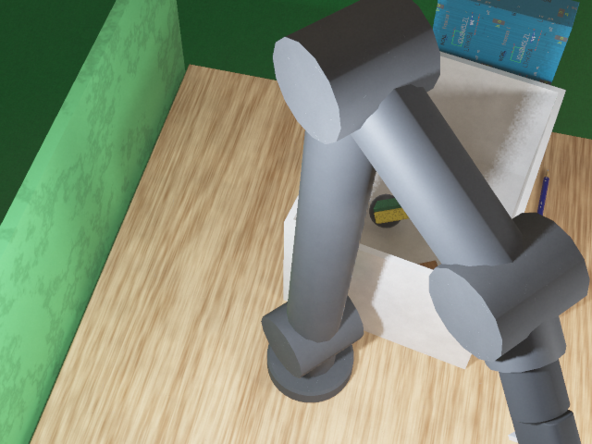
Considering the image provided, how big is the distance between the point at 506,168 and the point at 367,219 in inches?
10.60

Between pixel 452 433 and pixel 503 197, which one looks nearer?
pixel 452 433

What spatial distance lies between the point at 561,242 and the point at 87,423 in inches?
30.68

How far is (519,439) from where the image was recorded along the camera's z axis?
854mm

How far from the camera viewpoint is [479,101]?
1436 mm

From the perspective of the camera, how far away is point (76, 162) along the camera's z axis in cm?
125.4

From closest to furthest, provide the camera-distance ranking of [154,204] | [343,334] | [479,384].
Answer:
[343,334] < [479,384] < [154,204]

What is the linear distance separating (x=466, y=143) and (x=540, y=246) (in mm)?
768

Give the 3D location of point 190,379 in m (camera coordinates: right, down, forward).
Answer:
(-0.158, 0.236, 1.316)

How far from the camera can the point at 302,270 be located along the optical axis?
1028 millimetres

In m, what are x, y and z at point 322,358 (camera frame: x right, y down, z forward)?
(0.036, 0.186, 1.202)

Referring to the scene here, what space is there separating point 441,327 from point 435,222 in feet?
1.731

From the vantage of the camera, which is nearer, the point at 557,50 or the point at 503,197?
the point at 557,50

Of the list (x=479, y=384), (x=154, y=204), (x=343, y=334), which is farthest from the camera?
(x=154, y=204)

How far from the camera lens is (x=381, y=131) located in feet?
2.432

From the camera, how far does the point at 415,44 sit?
0.728m

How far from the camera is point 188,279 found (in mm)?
1412

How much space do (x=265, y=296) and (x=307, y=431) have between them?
23.2cm

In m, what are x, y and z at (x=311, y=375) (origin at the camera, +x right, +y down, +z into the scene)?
(0.022, 0.222, 1.278)

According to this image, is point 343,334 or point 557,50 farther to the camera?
point 557,50

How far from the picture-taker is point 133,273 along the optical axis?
4.648 ft

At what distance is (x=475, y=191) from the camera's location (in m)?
0.761

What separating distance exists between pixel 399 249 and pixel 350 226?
53.2 centimetres
